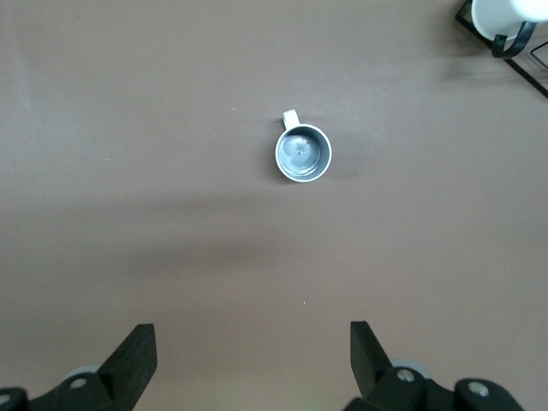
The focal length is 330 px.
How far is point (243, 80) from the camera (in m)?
0.568
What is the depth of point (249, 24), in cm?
55.2
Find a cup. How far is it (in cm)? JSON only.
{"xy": [303, 147], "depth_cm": 56.8}
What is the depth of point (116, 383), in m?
0.115
